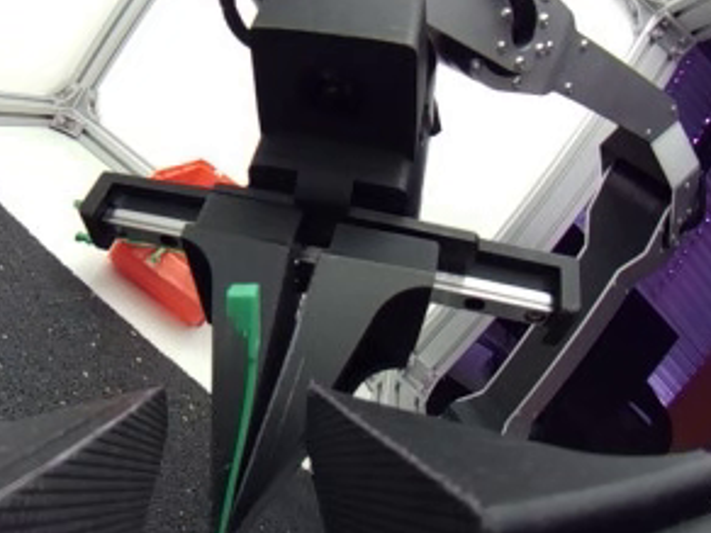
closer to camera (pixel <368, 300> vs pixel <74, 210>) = pixel <368, 300>
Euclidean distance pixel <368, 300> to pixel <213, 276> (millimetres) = 41
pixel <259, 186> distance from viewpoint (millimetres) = 162
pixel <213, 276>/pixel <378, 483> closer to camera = pixel <378, 483>
